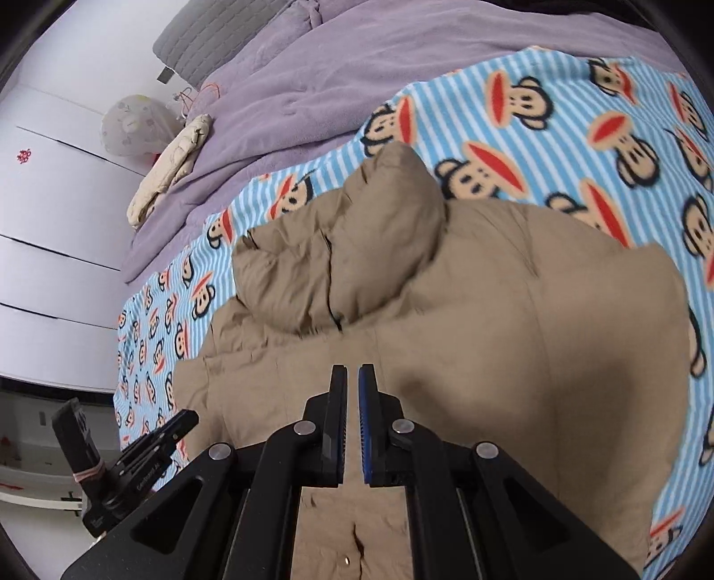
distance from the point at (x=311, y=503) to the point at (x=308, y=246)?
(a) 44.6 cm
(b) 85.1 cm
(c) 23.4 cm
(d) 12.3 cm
(c) 23.4 cm
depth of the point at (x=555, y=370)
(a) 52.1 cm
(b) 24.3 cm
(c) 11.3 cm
(c) 11.3 cm
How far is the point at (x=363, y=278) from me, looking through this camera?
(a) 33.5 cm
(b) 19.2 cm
(b) 19.2 cm
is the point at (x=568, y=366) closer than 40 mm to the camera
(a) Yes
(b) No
(b) No
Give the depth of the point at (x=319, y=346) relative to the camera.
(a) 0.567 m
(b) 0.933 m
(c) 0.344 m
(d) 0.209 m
(d) 0.209 m
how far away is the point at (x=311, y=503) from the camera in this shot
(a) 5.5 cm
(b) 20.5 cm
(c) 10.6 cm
(b) 20.5 cm
